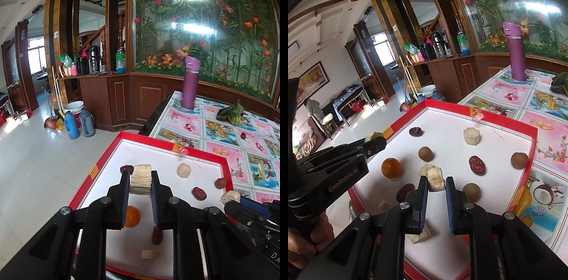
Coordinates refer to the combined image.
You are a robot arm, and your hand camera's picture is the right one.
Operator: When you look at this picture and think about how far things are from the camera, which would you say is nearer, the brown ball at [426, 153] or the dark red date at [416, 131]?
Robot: For the brown ball at [426, 153] versus the dark red date at [416, 131], closer to the camera is the brown ball.
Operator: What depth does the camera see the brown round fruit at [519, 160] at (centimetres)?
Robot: Along the camera's viewing axis, the brown round fruit at [519, 160] is 15.3 cm out.
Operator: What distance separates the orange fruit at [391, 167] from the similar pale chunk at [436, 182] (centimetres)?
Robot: Going straight from the orange fruit at [391, 167] to the similar pale chunk at [436, 182] covers 10.2 cm.
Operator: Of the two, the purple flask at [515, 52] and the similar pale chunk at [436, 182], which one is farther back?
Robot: Comparing the purple flask at [515, 52] with the similar pale chunk at [436, 182], the object at greater depth is the purple flask.
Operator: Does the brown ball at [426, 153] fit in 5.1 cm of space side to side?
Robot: yes
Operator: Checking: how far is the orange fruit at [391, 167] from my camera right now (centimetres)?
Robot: From the viewpoint of this photo, the orange fruit at [391, 167] is 18.8 cm away.
